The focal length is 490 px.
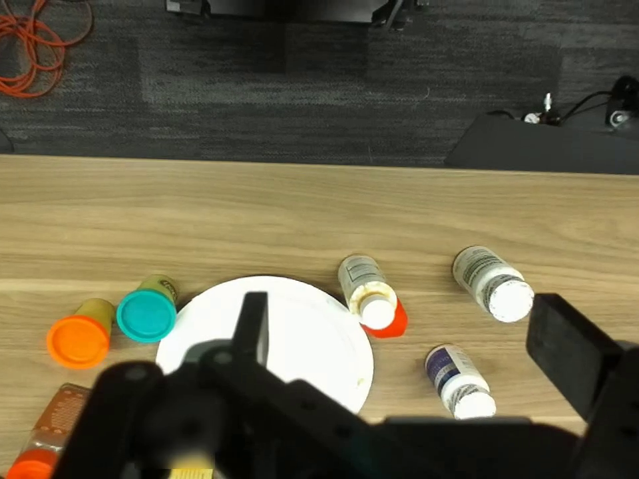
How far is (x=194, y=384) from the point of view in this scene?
0.364ft

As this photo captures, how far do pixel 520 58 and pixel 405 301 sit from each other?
4.219 feet

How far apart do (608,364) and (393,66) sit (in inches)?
57.87

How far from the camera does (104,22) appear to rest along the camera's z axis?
1.36 meters

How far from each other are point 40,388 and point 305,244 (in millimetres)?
313

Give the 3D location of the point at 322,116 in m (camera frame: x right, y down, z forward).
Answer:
(0.008, -0.379, 1.501)

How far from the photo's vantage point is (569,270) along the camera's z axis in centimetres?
51.2

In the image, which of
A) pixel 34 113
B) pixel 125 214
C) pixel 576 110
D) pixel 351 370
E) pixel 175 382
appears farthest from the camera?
pixel 576 110

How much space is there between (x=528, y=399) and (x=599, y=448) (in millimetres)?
536

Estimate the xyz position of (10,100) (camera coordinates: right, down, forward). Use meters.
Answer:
(-0.902, -0.407, 1.408)

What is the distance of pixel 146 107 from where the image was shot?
1447mm

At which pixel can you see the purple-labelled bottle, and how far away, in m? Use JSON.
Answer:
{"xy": [454, 372], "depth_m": 0.480}

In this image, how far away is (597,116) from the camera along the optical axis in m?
1.54

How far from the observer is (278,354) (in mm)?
509

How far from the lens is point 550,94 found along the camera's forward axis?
5.081ft

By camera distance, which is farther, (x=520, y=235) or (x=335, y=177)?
(x=520, y=235)

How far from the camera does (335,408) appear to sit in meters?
0.09

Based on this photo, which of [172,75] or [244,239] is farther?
[172,75]
